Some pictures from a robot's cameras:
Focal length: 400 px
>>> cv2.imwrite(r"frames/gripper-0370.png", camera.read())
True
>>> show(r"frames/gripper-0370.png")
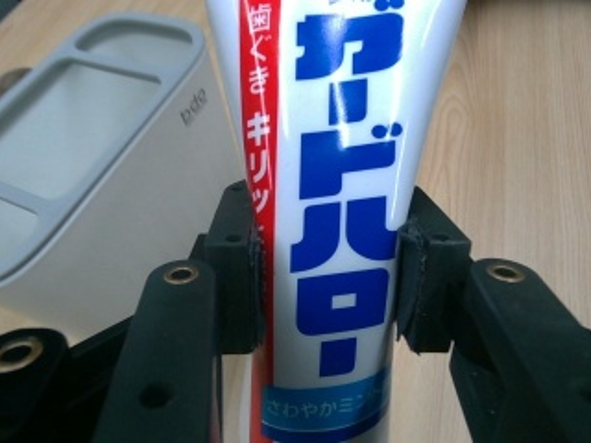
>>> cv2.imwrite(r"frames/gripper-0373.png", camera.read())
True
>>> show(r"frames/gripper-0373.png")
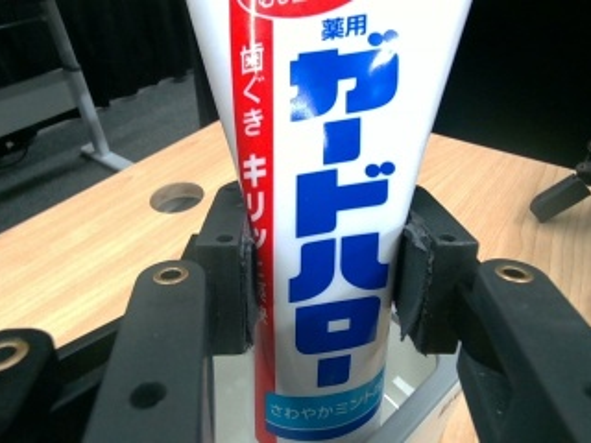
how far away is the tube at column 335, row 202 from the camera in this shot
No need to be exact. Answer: 3 inches
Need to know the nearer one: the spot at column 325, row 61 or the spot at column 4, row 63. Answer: The spot at column 325, row 61
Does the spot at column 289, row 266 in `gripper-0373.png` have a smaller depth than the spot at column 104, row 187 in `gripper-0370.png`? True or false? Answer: True
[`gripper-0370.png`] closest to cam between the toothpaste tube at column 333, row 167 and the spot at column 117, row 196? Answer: The toothpaste tube at column 333, row 167
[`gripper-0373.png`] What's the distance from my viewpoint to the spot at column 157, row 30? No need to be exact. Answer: 89 inches
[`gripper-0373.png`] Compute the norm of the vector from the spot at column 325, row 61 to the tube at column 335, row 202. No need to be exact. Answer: 1 inch
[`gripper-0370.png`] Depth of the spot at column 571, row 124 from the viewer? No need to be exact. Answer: 11 inches
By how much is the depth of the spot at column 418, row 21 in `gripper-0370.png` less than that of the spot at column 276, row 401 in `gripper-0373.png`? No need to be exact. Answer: 1 inch
